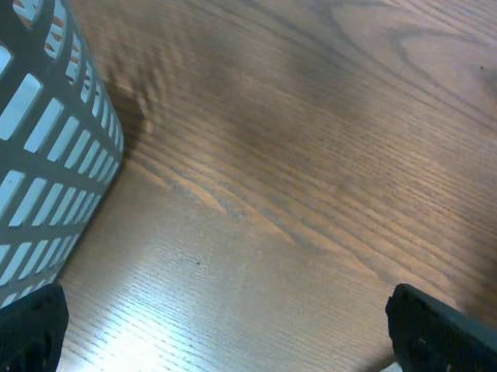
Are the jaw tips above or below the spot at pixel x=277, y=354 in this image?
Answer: Above.
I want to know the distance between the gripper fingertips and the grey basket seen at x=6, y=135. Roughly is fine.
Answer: Approximately 10 centimeters.
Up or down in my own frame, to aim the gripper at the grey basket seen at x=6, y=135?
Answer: Up.
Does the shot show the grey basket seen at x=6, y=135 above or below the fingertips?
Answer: Above.
